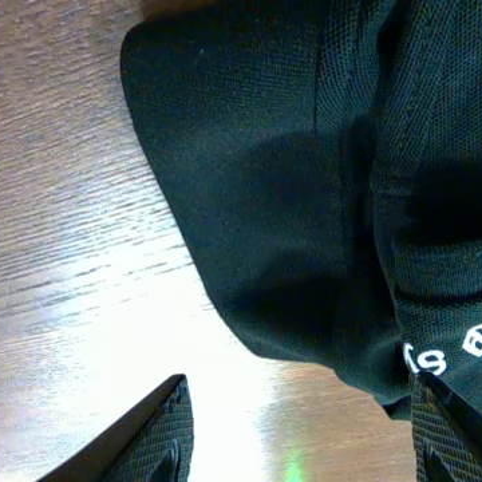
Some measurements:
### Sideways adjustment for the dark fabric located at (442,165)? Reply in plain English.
I'd say 3.6 cm to the right.

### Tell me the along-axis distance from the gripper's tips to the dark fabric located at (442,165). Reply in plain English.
3.7 cm along the approach axis.

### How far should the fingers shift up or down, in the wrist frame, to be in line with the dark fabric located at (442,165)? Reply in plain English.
A correction of 4.1 cm up.

